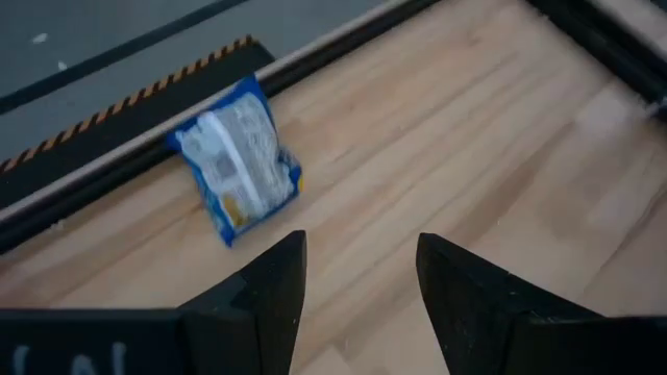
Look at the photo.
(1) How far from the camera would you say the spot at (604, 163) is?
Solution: 421 mm
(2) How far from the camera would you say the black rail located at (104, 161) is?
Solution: 329 mm
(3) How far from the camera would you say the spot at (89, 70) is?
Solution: 1317 mm
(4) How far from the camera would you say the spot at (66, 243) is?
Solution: 314 mm
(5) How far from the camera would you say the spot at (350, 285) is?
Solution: 332 mm
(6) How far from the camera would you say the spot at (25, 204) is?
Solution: 310 mm
